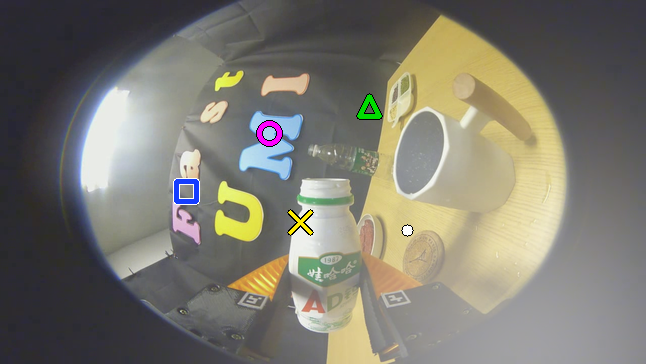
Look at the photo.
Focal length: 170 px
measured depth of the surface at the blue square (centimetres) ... 79.6
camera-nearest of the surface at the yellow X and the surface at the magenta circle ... surface at the yellow X
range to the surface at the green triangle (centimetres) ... 70.8
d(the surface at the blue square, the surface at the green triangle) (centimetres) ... 123.5
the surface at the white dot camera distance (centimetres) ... 28.6
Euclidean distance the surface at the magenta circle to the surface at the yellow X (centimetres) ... 77.4
